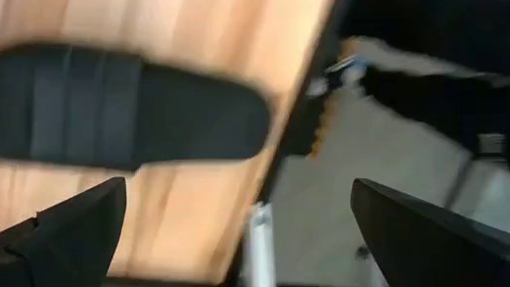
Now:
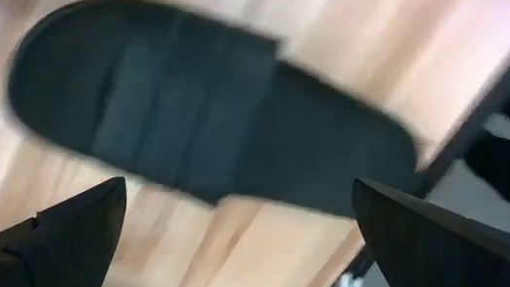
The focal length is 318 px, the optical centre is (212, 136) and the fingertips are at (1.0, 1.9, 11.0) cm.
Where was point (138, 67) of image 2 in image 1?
[49, 88]
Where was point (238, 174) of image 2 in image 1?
[139, 148]
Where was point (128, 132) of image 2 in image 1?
[54, 136]
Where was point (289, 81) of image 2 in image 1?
[159, 75]
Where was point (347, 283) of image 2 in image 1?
[258, 209]
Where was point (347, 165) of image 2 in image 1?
[225, 124]
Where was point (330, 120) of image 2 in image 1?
[201, 95]
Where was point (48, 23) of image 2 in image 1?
out of view
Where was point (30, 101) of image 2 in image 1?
out of view
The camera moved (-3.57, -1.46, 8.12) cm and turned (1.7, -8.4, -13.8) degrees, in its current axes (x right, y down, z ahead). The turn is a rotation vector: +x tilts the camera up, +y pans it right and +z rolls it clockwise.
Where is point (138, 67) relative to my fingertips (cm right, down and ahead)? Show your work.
In image 1: (49, 88)
Lens distortion: small, but the parallax is too slight for a reliable depth
Depth by eye ≈ 17.3 cm
Right of the camera = (x − centre x) × depth / focal length = (138 − 212) × 17.3 / 318 = -4.0 cm
Down from the camera = (y − centre y) × depth / focal length = (67 − 136) × 17.3 / 318 = -3.8 cm
From the fingertips = (right, down, depth) − fingertips = (-4.0, -3.8, 17.3) − (1.0, 1.9, 11.0) = (-5.0, -5.7, 6.3) cm
Would closing now pinch that exact spot? no
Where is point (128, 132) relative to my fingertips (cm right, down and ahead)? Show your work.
In image 1: (54, 136)
Lens distortion: small, but the parallax is too slight for a reliable depth
Depth by eye ≈ 18.2 cm
Right of the camera = (x − centre x) × depth / focal length = (128 − 212) × 18.2 / 318 = -4.8 cm
Down from the camera = (y − centre y) × depth / focal length = (132 − 136) × 18.2 / 318 = -0.2 cm
From the fingertips = (right, down, depth) − fingertips = (-4.8, -0.2, 18.2) − (1.0, 1.9, 11.0) = (-5.8, -2.1, 7.2) cm
Would closing now pinch that exact spot? no
